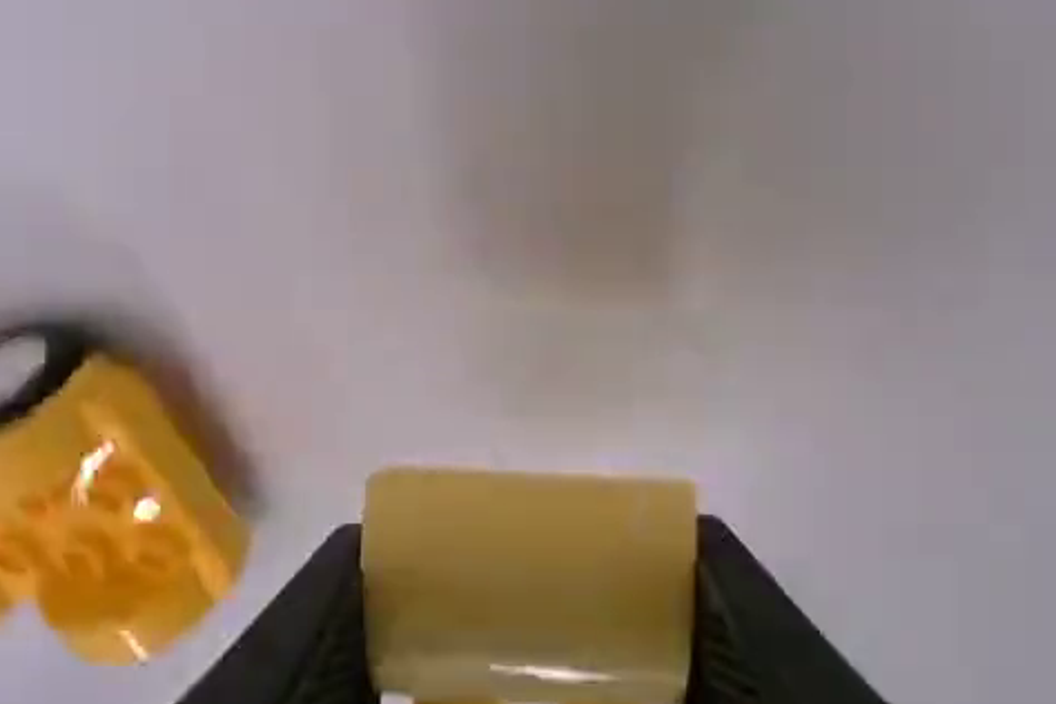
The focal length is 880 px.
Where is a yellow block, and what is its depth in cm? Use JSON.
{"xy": [531, 580], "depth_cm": 7.9}
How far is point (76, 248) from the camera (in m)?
0.144
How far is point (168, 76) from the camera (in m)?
0.122
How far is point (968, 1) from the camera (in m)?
0.099
